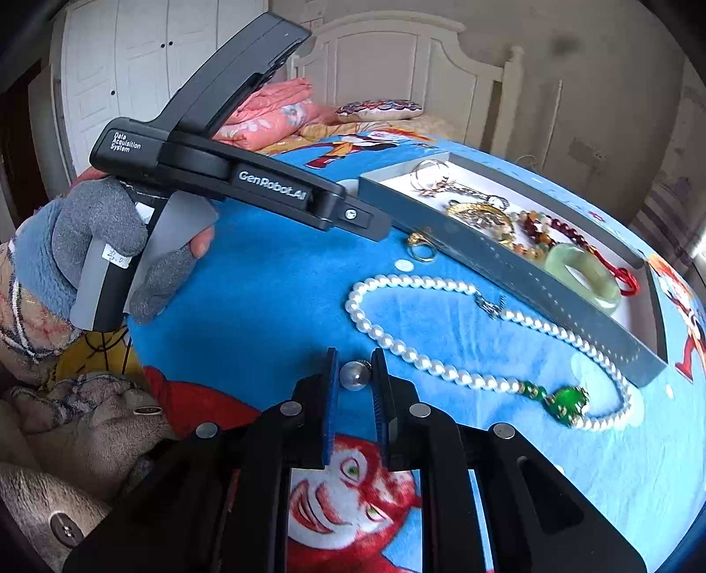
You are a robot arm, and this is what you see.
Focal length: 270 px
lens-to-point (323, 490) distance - 88 millimetres.
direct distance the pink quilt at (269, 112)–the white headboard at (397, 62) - 695 millimetres.
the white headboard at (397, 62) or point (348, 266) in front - Point (348, 266).
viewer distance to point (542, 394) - 112 millimetres.
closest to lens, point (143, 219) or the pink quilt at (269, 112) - Point (143, 219).
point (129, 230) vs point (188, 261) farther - Point (188, 261).
